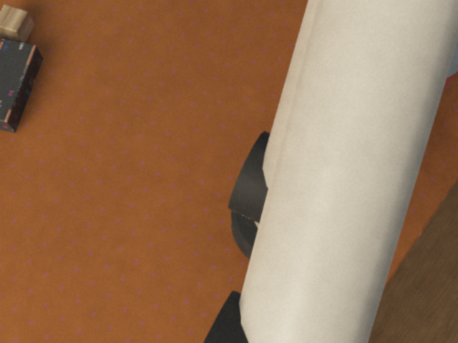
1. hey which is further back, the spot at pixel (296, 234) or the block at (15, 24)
block at (15, 24)
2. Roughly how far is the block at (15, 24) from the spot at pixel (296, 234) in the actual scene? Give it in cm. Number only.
50
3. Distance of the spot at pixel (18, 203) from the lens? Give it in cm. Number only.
58
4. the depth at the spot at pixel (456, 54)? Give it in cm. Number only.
52
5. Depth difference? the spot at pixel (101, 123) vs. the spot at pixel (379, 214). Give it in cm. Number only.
40
